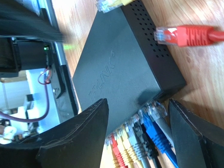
Current distance from fingertips to the red plug at <186, 35> in centimetres? Just the number. Answer: 6.1
